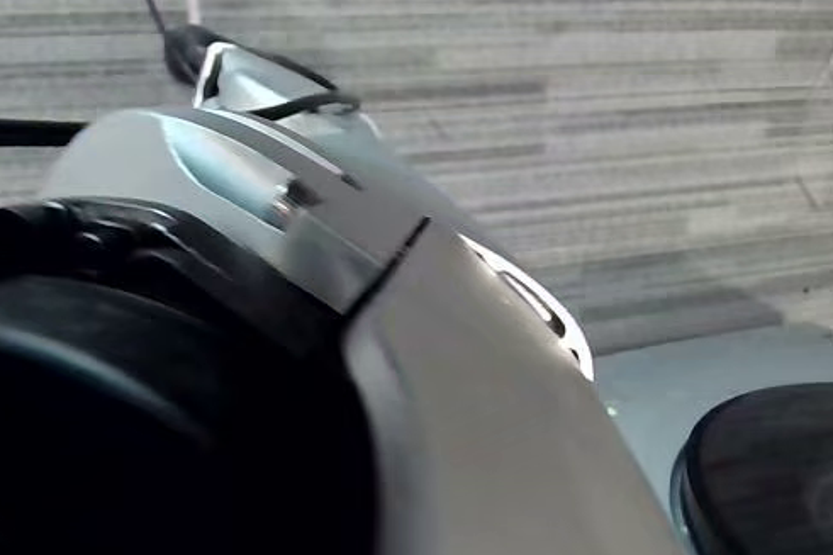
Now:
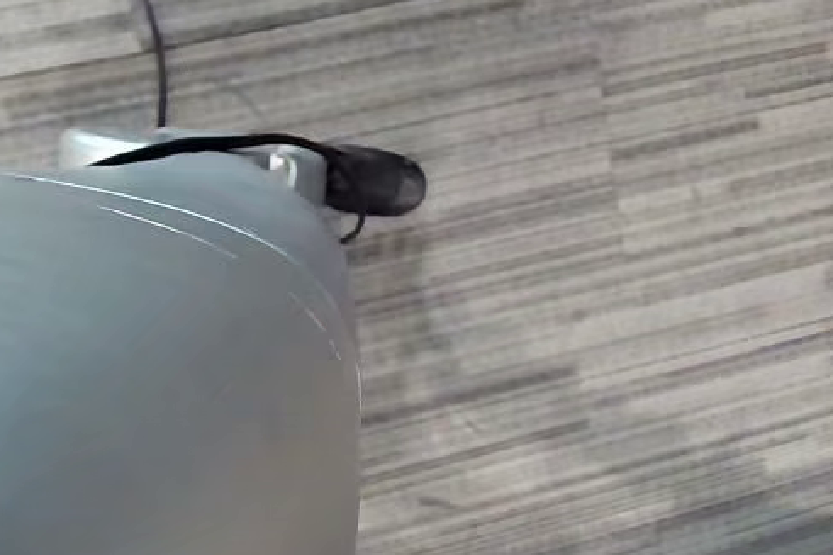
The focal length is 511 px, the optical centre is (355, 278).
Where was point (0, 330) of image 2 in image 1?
out of view
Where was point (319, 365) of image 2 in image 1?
moved
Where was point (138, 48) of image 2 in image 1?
out of view
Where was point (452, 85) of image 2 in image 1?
out of view
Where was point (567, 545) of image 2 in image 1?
hidden
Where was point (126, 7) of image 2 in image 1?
out of view
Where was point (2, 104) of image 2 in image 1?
out of view
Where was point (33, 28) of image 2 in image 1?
out of view
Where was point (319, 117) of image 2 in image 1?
out of view
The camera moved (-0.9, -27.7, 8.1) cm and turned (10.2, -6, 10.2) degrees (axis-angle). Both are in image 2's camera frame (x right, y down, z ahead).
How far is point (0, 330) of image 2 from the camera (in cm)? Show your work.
In image 1: out of view, so can't triangulate
Depth ≈ 6.5 cm
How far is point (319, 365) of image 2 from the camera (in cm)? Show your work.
In image 1: it moved, so can't triangulate
Depth ≈ 11.6 cm
